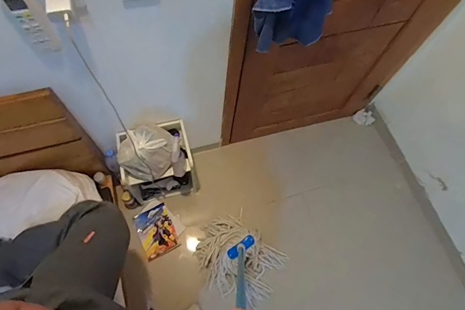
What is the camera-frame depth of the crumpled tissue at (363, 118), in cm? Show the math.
Edges: (352, 118), (375, 118)
True size across the line of sight ≈ 12.7 cm
Size in the image = 375 - 352 = 23 px
Focal length ≈ 300 px
Distance from the camera = focal length × true size / size in the image = 300 × 12.7 / 23 = 165.7 cm
